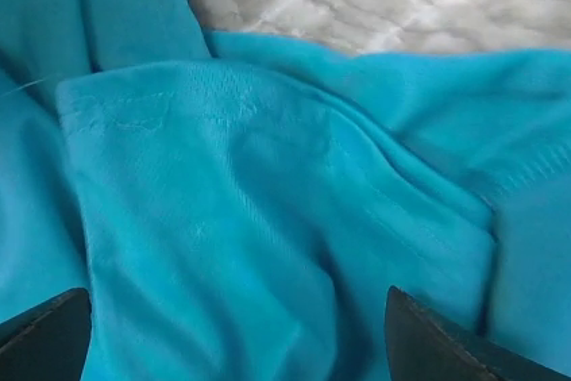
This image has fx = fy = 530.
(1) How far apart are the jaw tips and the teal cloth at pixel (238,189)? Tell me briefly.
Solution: The separation between the fingertips and the teal cloth at pixel (238,189) measures 47mm.
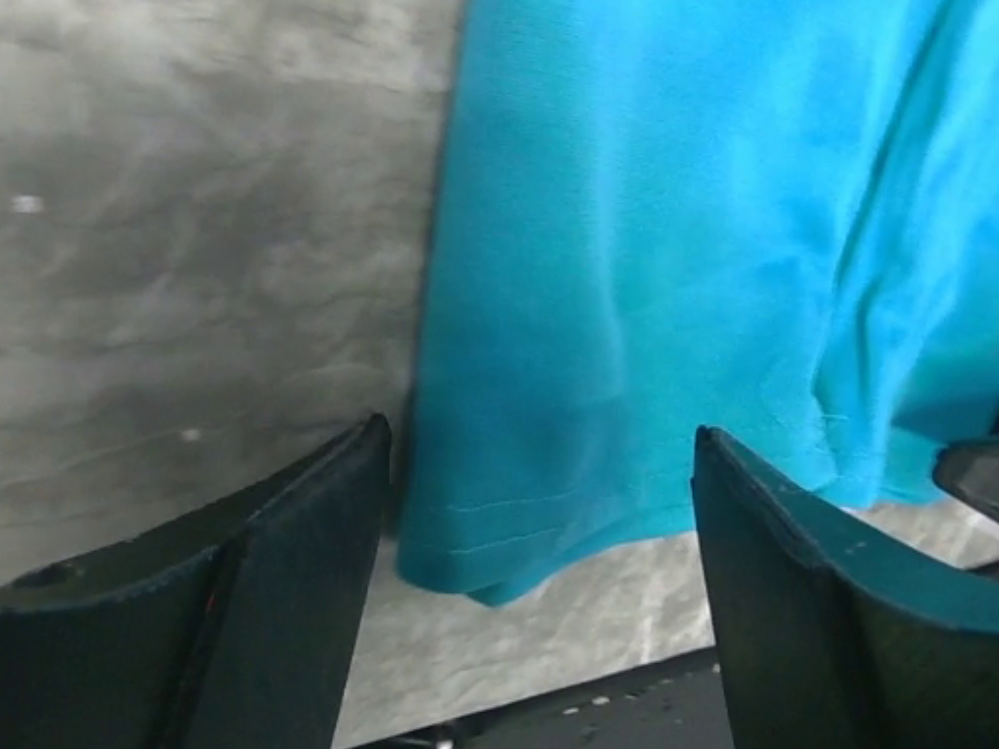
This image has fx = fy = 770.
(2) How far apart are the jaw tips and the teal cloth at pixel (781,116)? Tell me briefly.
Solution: The separation between the fingertips and the teal cloth at pixel (781,116) measures 95mm.
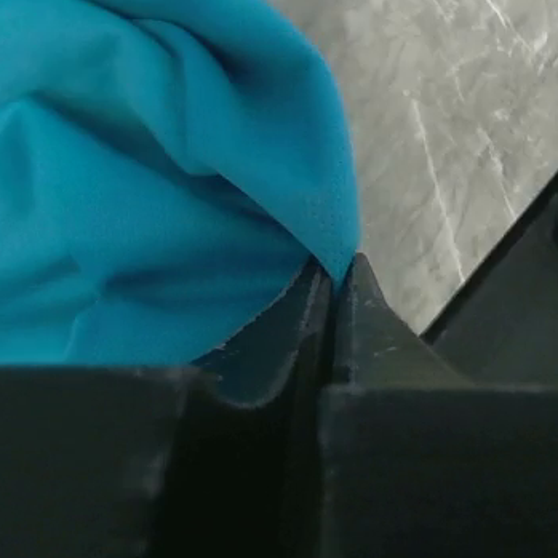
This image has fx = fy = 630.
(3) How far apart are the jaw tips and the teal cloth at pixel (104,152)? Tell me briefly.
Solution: The separation between the fingertips and the teal cloth at pixel (104,152) measures 88mm.
